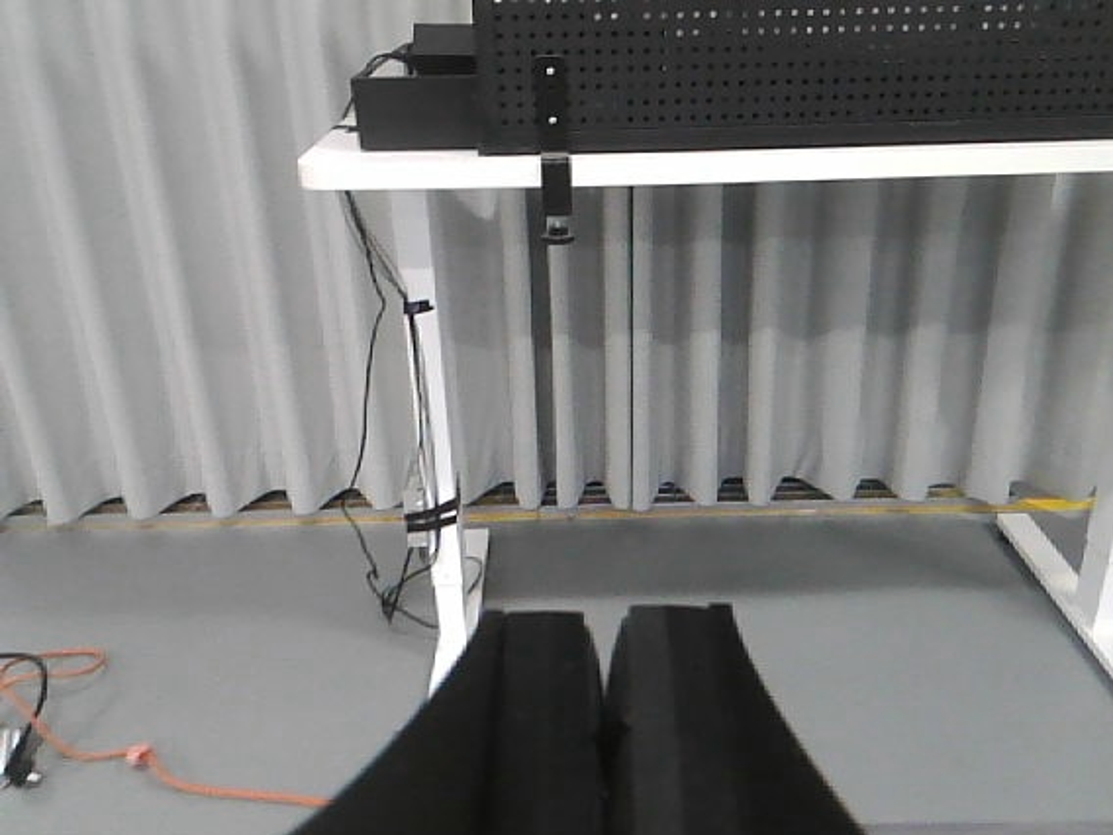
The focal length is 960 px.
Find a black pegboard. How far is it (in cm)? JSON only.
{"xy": [669, 73], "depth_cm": 95.6}
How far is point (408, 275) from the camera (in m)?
1.25
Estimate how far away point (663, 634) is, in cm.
11.4
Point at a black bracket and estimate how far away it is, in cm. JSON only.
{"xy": [545, 67], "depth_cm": 94.7}
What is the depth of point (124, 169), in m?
1.67
